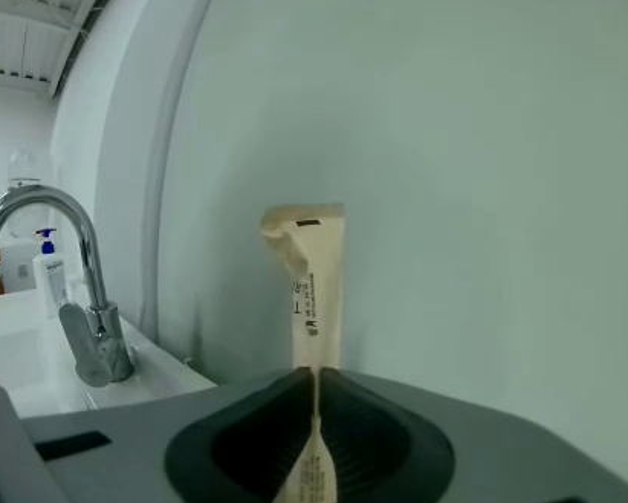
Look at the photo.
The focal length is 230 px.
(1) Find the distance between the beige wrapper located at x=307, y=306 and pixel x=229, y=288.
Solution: Approximately 327 mm.
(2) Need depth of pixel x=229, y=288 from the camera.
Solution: Approximately 400 mm.
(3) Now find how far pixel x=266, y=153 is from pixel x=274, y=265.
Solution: Approximately 179 mm.
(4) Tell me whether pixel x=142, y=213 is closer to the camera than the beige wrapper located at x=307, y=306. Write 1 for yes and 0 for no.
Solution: 0
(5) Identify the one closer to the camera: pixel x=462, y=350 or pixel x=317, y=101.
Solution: Pixel x=462, y=350.
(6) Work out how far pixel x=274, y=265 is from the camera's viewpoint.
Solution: Approximately 354 mm.
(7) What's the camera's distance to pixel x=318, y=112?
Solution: Approximately 308 mm.
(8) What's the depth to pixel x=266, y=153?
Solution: Approximately 352 mm.
